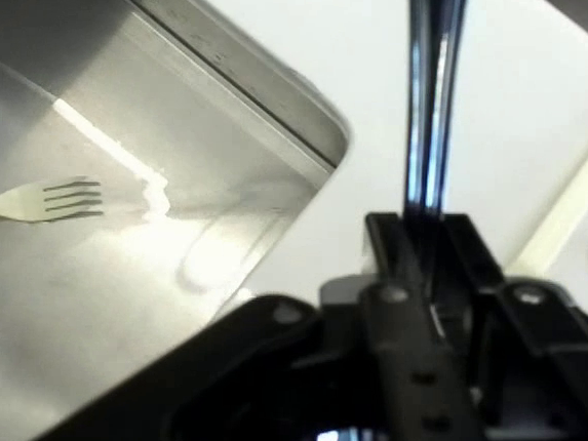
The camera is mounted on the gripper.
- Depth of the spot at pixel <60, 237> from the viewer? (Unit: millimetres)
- 459 mm
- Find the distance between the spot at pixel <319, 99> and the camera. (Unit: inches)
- 11.8 in
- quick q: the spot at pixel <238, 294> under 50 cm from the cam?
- Yes
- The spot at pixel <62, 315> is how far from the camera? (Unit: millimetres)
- 457 mm
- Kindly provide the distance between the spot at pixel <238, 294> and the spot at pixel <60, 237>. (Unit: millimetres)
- 212 mm
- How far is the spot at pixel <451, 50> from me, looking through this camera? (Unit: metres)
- 0.159 m
